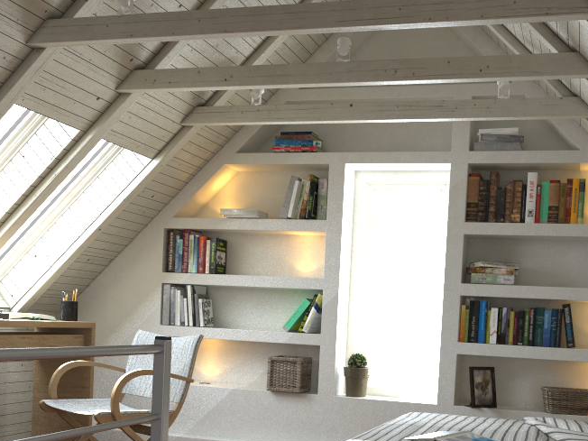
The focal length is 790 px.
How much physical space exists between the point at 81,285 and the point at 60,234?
0.52m

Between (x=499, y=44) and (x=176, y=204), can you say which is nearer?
(x=499, y=44)

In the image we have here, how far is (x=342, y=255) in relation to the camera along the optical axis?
4.57 meters

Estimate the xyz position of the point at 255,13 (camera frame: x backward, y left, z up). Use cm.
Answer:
(-294, 13, 71)

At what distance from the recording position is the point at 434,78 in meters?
3.31

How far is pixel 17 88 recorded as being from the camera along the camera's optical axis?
3357mm

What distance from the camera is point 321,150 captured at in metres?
4.78

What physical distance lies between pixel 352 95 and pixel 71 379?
88.5 inches

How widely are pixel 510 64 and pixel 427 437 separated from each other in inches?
59.1

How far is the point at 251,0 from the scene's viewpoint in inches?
157

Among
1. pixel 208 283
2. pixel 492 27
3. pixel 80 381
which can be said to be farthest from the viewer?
pixel 208 283

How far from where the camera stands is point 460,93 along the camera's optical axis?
442 centimetres

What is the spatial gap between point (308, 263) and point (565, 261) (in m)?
1.50

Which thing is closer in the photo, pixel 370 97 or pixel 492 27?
pixel 492 27

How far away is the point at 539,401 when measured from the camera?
4.23 metres

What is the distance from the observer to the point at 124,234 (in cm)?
490

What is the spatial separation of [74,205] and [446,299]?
214 centimetres

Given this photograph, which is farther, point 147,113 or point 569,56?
point 147,113

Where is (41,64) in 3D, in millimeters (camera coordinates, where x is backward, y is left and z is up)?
(-3344, 982, 592)

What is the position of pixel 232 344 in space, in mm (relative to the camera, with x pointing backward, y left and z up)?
(-4922, 387, -764)

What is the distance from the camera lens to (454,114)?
388 cm

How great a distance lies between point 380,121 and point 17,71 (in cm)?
165

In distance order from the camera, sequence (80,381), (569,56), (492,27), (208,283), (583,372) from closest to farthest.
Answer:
(569,56) → (492,27) → (583,372) → (80,381) → (208,283)
